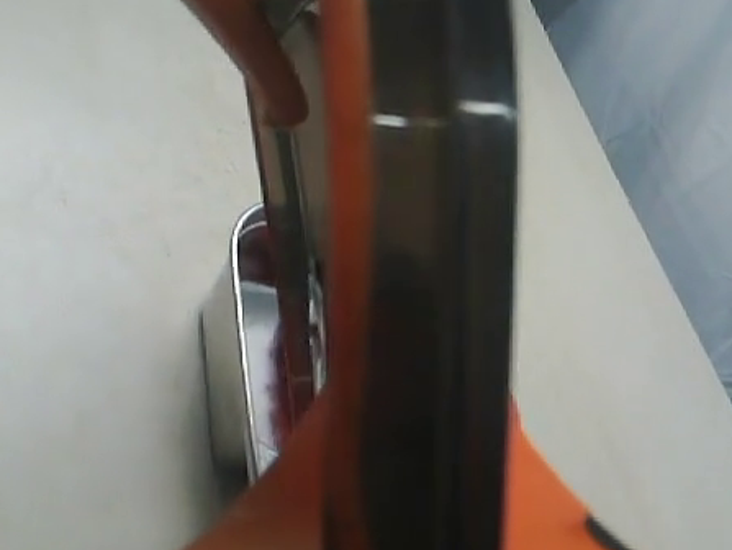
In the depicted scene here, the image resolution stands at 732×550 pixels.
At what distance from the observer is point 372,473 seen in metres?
0.062

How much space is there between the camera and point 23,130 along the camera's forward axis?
0.423 m

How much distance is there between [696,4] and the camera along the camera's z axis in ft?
2.495

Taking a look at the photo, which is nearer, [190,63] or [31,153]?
[31,153]

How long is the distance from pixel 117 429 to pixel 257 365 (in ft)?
0.264

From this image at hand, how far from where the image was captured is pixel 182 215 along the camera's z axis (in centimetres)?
45.1

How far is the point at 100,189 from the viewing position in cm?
43.0

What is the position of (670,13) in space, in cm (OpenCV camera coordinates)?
(30.7, -26.3, 78.7)

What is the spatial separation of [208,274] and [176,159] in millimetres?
77

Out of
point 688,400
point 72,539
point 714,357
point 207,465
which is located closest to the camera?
point 72,539

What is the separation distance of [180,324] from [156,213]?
68 millimetres

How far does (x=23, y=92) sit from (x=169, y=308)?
0.142 meters

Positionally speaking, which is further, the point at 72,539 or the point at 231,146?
the point at 231,146

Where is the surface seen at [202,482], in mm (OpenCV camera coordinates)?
(-73, 93, 378)

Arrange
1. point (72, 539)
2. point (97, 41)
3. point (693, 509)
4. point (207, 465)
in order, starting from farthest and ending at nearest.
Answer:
point (693, 509), point (97, 41), point (207, 465), point (72, 539)

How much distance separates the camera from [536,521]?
0.080 metres

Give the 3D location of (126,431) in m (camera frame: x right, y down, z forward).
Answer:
(-0.105, 0.068, 0.371)

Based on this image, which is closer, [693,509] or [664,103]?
[693,509]

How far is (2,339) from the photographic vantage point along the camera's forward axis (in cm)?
36.2

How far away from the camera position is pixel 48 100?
0.442 meters

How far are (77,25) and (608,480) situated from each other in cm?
43.3

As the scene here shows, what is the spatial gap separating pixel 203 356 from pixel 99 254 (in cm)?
7.2

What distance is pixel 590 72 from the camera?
873mm
